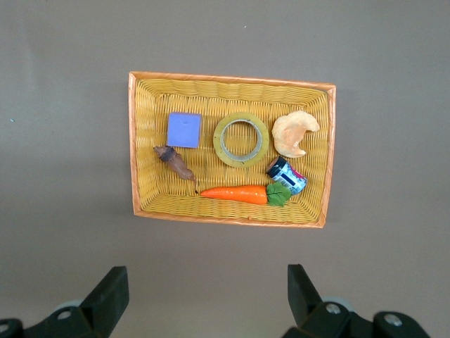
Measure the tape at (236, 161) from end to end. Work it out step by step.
Actual size ≈ 11.4 cm
Edge pixels: (213, 140), (268, 140)
Apparent size = 268 − 213 = 55 px
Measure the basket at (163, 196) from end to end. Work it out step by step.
Actual size ≈ 39.1 cm
Edge pixels: (130, 144), (333, 156)
Apparent size = √((333 − 130)² + (156 − 144)²) = 203 px
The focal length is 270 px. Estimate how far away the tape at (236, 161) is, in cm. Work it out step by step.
Distance from the camera = focal length × actual size / apparent size = 270 × 11.4 / 55 = 56.0 cm
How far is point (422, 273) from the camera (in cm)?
62.5
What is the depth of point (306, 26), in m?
0.549
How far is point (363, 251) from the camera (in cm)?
61.9
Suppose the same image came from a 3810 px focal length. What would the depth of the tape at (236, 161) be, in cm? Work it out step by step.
Distance from the camera = focal length × actual size / apparent size = 3810 × 11.4 / 55 = 789.7 cm
